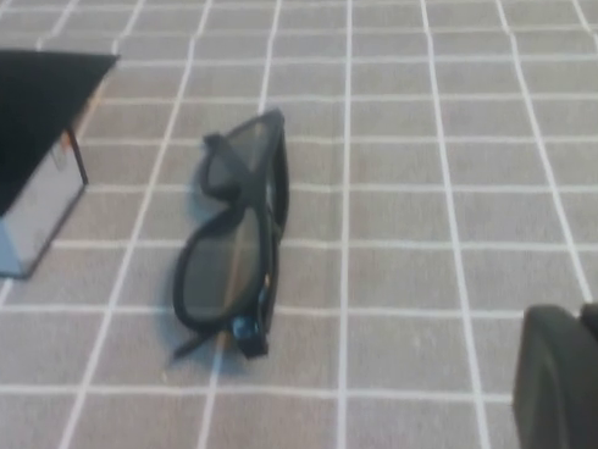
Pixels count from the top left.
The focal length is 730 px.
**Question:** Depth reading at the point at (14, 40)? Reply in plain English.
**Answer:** Roughly 0.48 meters from the viewpoint.

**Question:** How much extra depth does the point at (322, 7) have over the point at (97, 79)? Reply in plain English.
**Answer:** Roughly 0.13 meters farther from the camera.

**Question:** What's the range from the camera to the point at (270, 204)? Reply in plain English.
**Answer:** Maybe 0.32 meters.

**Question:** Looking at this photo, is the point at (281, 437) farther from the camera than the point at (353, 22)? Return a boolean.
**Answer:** False

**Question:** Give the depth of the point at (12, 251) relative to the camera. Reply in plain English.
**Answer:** The camera is 0.31 meters from the point at (12, 251).

